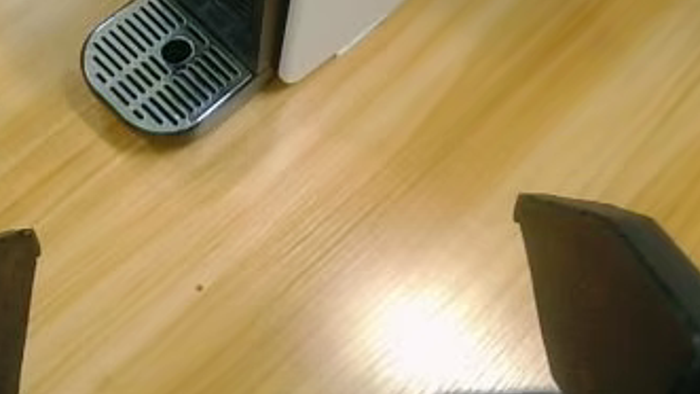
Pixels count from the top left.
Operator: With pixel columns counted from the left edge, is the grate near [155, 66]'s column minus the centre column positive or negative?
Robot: Negative
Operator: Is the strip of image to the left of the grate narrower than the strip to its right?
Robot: Yes
